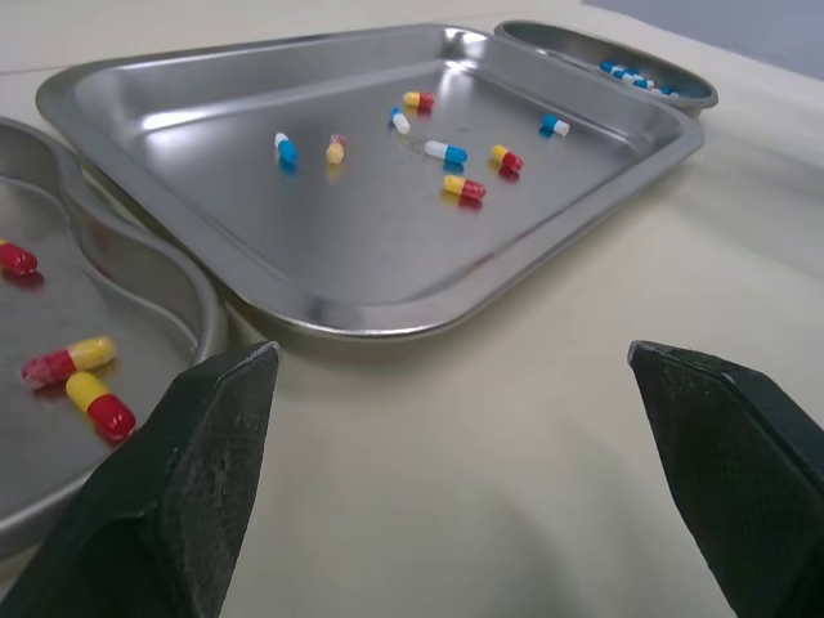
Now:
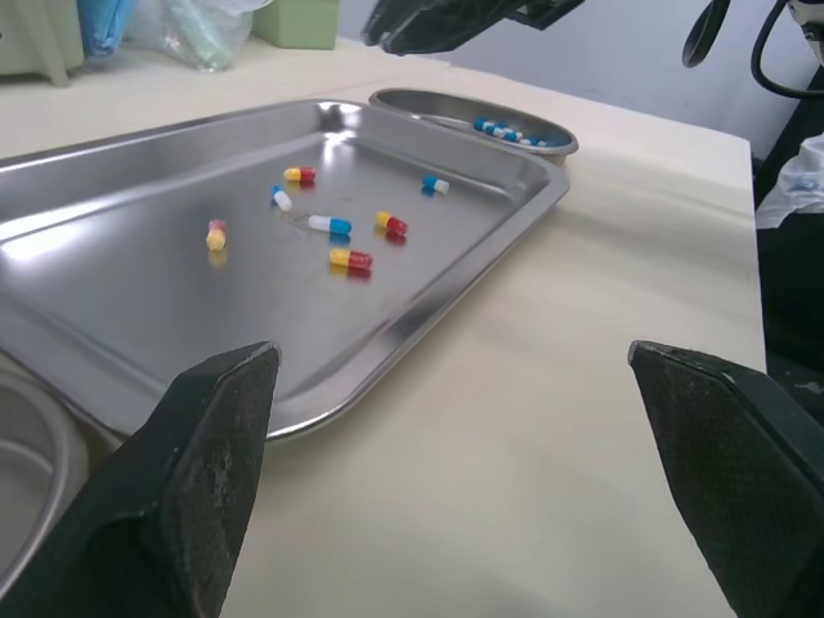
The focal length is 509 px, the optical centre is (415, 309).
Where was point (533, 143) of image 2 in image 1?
[665, 93]
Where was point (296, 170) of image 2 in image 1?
[416, 95]
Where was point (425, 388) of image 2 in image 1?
[528, 320]
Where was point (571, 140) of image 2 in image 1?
[710, 93]
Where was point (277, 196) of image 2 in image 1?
[396, 118]
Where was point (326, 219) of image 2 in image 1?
[443, 146]
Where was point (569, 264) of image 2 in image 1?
[689, 224]
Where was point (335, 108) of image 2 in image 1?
[459, 36]
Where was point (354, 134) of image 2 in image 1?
[475, 65]
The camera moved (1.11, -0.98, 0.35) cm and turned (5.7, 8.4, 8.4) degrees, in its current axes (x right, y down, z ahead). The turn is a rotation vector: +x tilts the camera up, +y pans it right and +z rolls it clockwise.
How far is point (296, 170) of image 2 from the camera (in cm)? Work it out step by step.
In image 1: (416, 95)
Lens distortion: small
Corrected for the turn = (416, 95) rotated by (-5.7, -8.4, -8.4) degrees = (315, 157)
Parallax in x = 315 − 296 = 19 px
Pixels from centre = 315 − 415 = -100 px
Depth = (focal length × move right − pixels from centre × move ahead) ÷ parallax = (509 × 1.11 − (-100) × 0.35) ÷ 19 = (564.99 − (-35)) ÷ 19 = 599.99 ÷ 19 = 31.6 cm
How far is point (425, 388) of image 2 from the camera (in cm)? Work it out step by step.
In image 1: (528, 320)
Lens distortion: small
Corrected for the turn = (528, 320) rotated by (-5.7, -8.4, -8.4) degrees = (456, 359)
Parallax in x = 456 − 425 = 31 px
Pixels from centre = 456 − 415 = 41 px
Depth = (focal length × move right − pixels from centre × move ahead) ÷ parallax = (509 × 1.11 − 41 × 0.35) ÷ 31 = (564.99 − 14.35) ÷ 31 = 550.64 ÷ 31 = 17.8 cm
